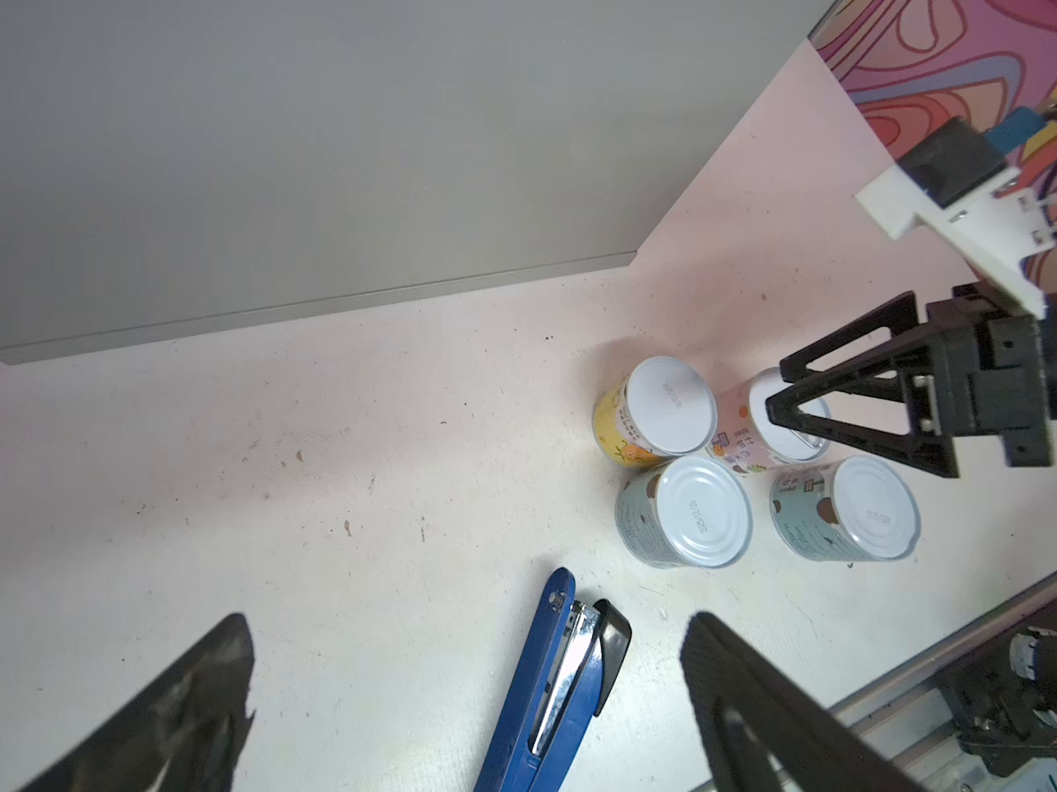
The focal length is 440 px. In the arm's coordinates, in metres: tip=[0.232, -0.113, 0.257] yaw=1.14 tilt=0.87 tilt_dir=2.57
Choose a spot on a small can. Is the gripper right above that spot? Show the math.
Small can: pixel (845, 509)
Where the gripper would land: (405, 603)
Gap right in the image: about 0.324 m
Gap up in the image: about 0.059 m
Image right, in the arm's axes = (cos(yaw), sin(yaw)) = (cos(1.14), sin(1.14)) = (0.418, 0.909)
Image up, in the arm's axes = (-sin(yaw), cos(yaw)) = (-0.909, 0.418)
Move = gap right * image right + gap up * image up = 0.324 * (0.418, 0.909) + 0.059 * (-0.909, 0.418) = (0.082, 0.319) m
New position = tip + move = (0.232, -0.113) + (0.082, 0.319) = (0.314, 0.206) m
Distance to move = sqrt(0.082^2 + 0.319^2) = 0.329 m
Lined up (within 0.02 m)? 0.329 >= 0.02, so no
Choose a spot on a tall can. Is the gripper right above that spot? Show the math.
Tall can: pixel (651, 416)
Where the gripper would land: (405, 603)
Gap right in the image: about 0.175 m
Gap up in the image: about 0.120 m
Image right, in the arm's axes = (cos(yaw), sin(yaw)) = (cos(1.14), sin(1.14)) = (0.418, 0.909)
Image up, in the arm's axes = (-sin(yaw), cos(yaw)) = (-0.909, 0.418)
Move = gap right * image right + gap up * image up = 0.175 * (0.418, 0.909) + 0.120 * (-0.909, 0.418) = (-0.036, 0.209) m
New position = tip + move = (0.232, -0.113) + (-0.036, 0.209) = (0.196, 0.096) m
Distance to move = sqrt((-0.036)^2 + 0.209^2) = 0.212 m
Lined up (within 0.02 m)? 0.212 >= 0.02, so no
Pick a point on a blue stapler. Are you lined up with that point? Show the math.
Blue stapler: pixel (581, 636)
Where the gripper would land: (405, 603)
Gap right in the image: about 0.122 m
Gap up in the image: about -0.021 m
Image right, in the arm's axes = (cos(yaw), sin(yaw)) = (cos(1.14), sin(1.14)) = (0.418, 0.909)
Image up, in the arm's axes = (-sin(yaw), cos(yaw)) = (-0.909, 0.418)
Move = gap right * image right + gap up * image up = 0.122 * (0.418, 0.909) + (-0.021) * (-0.909, 0.418) = (0.070, 0.102) m
New position = tip + move = (0.232, -0.113) + (0.070, 0.102) = (0.302, -0.011) m
Distance to move = sqrt(0.070^2 + 0.102^2) = 0.124 m
Lined up (within 0.02 m)? 0.124 >= 0.02, so no
